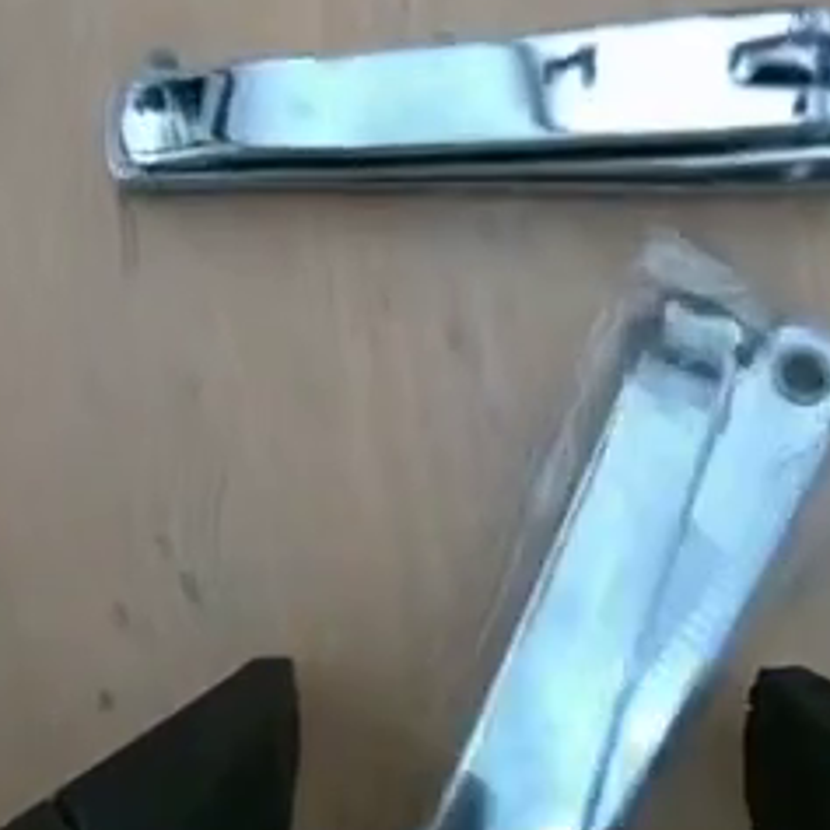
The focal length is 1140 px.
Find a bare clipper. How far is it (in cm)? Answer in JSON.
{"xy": [502, 103], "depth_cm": 11.1}
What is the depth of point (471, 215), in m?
0.115
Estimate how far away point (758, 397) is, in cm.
10.9
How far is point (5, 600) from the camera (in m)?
0.108
